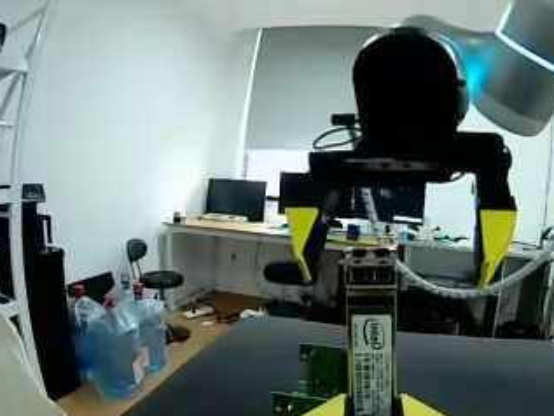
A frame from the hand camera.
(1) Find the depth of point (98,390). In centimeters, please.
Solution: 161.4 centimeters
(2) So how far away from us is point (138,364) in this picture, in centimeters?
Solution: 171.0 centimeters
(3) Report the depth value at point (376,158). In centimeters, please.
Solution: 25.0 centimeters
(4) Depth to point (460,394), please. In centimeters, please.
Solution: 41.4 centimeters
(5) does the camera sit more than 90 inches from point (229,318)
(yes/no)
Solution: yes
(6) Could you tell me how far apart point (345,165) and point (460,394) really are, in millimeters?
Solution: 383 millimeters
